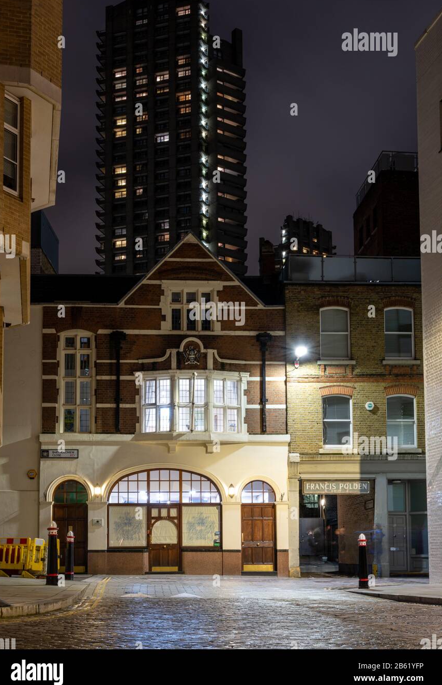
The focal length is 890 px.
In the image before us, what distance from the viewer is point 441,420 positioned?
82.0 ft

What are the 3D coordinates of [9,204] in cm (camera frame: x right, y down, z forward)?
(-414, -270, 1745)

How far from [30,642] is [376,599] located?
10160 millimetres

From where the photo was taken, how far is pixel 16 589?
770 inches

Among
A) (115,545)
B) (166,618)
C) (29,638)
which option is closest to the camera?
(29,638)

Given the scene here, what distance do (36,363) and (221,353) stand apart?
6595 millimetres

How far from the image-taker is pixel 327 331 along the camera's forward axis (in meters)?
32.9

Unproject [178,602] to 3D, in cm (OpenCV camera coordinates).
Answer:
(-85, 523, 1800)

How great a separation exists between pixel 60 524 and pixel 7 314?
12596 millimetres

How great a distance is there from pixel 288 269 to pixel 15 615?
2092 cm

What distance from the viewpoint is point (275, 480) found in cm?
3154

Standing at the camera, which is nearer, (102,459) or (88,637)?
(88,637)

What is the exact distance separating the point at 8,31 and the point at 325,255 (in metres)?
18.3

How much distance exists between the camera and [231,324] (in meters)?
32.5

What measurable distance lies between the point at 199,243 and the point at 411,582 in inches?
546

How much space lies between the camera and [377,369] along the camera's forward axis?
107ft

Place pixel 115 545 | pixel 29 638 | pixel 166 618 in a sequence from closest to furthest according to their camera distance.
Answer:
pixel 29 638, pixel 166 618, pixel 115 545

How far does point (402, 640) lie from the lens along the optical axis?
11.1 metres

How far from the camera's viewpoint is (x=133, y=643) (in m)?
10.7

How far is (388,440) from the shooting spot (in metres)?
32.3

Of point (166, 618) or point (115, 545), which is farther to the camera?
point (115, 545)

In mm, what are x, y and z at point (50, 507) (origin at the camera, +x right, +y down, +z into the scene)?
(-5884, 5705, 30923)
